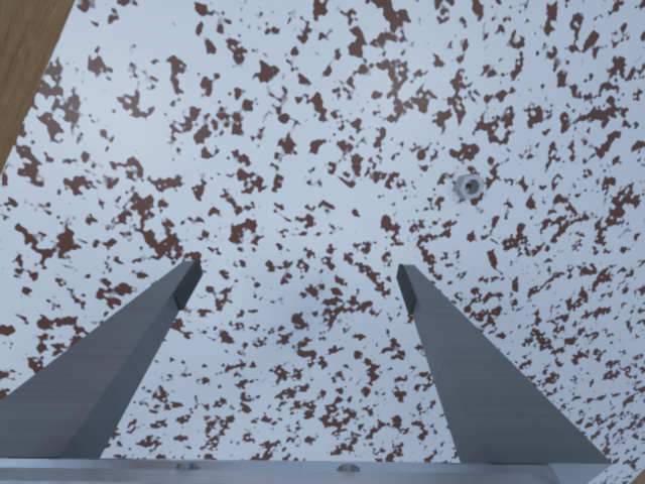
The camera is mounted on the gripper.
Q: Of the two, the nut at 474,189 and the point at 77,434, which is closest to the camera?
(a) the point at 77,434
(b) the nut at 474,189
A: (a) the point at 77,434
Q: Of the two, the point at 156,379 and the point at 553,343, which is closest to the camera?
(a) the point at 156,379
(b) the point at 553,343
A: (a) the point at 156,379
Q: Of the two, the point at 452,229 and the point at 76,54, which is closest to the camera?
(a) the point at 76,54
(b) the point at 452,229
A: (a) the point at 76,54
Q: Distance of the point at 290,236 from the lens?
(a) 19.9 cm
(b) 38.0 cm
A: (a) 19.9 cm
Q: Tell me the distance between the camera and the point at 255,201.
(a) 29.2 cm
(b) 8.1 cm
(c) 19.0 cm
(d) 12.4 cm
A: (c) 19.0 cm
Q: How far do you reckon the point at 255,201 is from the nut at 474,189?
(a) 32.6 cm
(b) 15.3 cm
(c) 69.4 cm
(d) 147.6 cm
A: (b) 15.3 cm
